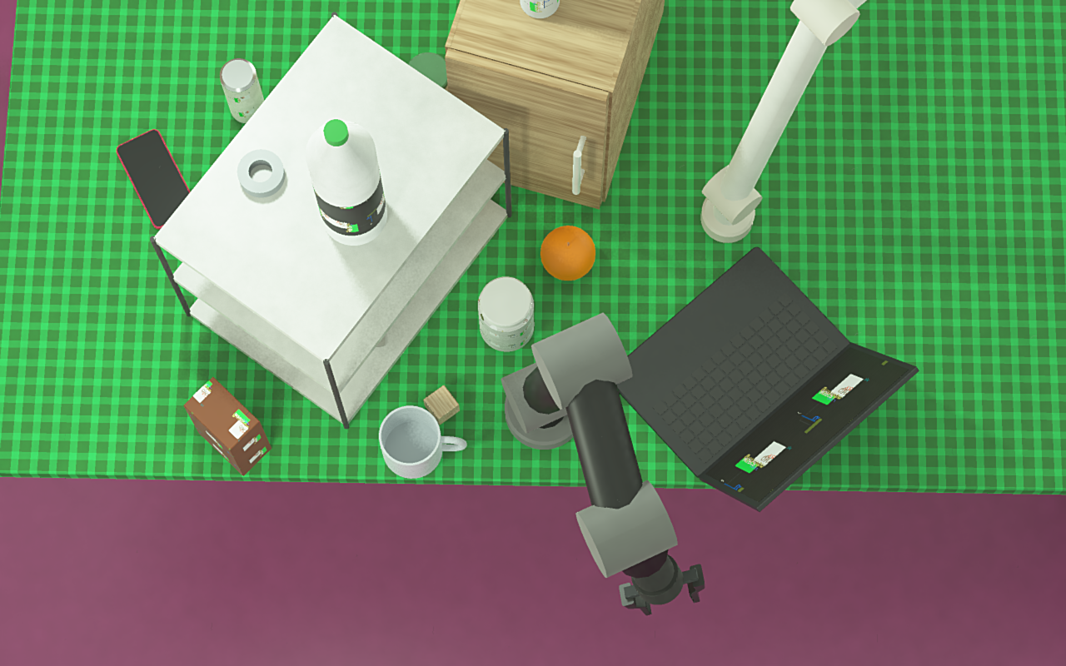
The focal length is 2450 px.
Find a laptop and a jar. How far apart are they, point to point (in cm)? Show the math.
Laptop: at (755, 382), depth ≈ 356.0 cm
Jar: at (505, 314), depth ≈ 347.0 cm
Gap in the image plane ≈ 37.5 cm
Depth gap = 356.0 - 347.0 = 9.0 cm
Straight-line distance = √(gap in the image plane² + depth gap²) = √(37.5² + 9.0²) = 38.6 cm
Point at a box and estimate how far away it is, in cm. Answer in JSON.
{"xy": [227, 426], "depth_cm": 339.3}
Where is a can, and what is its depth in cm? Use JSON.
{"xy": [241, 88], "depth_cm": 356.3}
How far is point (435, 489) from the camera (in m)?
4.420
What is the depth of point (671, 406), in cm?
355.1
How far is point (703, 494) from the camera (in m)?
4.415
